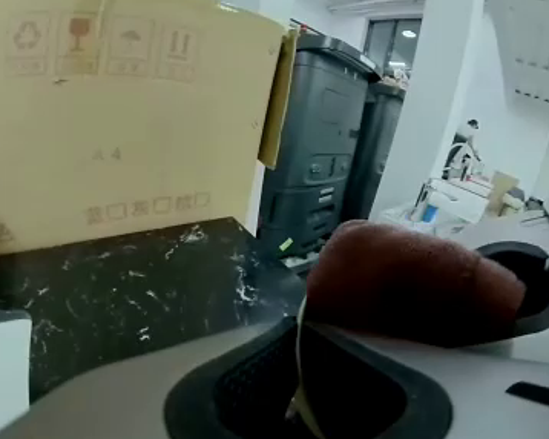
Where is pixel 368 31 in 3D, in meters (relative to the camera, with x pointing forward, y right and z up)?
(5.100, 2.569, 5.325)

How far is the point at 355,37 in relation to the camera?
5.226 m

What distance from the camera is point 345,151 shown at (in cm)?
103.0

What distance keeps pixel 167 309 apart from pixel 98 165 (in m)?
0.212

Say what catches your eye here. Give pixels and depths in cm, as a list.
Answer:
- dark bin (325, 138): 89.9 cm

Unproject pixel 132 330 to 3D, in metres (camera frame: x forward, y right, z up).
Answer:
(0.186, -0.130, -0.101)

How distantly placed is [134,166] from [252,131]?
0.200 m

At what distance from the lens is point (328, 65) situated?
0.748 meters

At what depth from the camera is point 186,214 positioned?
1.307 feet

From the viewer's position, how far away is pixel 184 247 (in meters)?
0.310

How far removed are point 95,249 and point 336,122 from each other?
36.24 inches

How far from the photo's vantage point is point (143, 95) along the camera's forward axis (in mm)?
258

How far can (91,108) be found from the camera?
8.96 inches

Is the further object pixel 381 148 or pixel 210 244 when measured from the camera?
pixel 381 148

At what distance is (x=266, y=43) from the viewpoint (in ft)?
1.020

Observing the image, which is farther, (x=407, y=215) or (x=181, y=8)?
(x=407, y=215)

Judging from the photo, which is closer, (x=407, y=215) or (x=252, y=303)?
(x=252, y=303)

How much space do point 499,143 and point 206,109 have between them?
5.771 metres
